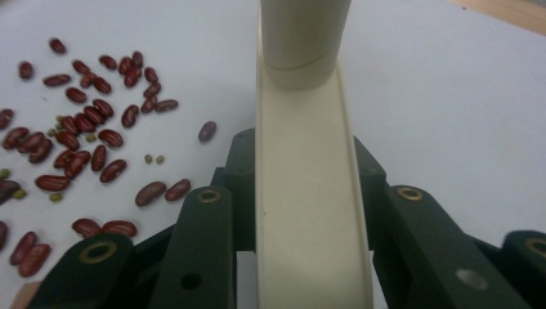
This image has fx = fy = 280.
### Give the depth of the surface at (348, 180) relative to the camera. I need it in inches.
3.0 inches

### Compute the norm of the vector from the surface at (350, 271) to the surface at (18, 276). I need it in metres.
0.155 metres

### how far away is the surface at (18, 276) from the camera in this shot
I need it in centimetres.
13.1 centimetres

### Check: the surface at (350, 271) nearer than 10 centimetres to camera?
Yes

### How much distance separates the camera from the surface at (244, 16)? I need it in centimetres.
23.7 centimetres

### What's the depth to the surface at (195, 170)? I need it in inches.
6.5 inches

